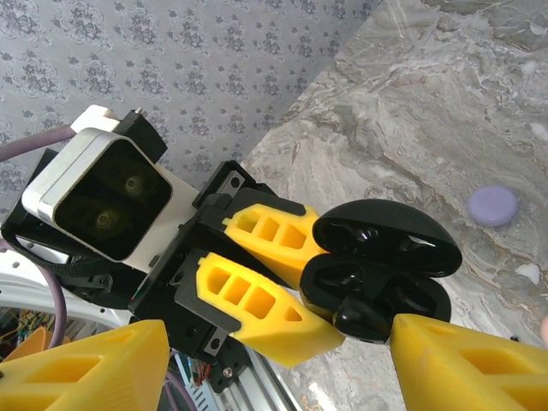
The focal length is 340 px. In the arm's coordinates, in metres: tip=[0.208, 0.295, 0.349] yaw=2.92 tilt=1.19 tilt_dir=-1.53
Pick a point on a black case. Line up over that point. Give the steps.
Black case: pixel (385, 257)
Spot straight below the gripper: (338, 359)
Error right in the image: about 0.028 m
Error up in the image: about 0.026 m
Image right, in the arm's axes = (cos(yaw), sin(yaw)) = (cos(2.92), sin(2.92)) = (-0.976, 0.220)
Image up, in the arm's axes = (-sin(yaw), cos(yaw)) = (-0.220, -0.976)
Move = error right * image right + error up * image up = 0.028 * (-0.976, 0.220) + 0.026 * (-0.220, -0.976) = (-0.033, -0.019) m
New position = tip + move = (0.208, 0.295) + (-0.033, -0.019) = (0.175, 0.276) m
Length of the move = sqrt((-0.033)^2 + (-0.019)^2) = 0.038 m
Lined up already (within 0.02 m)? 0.038 >= 0.02, so no
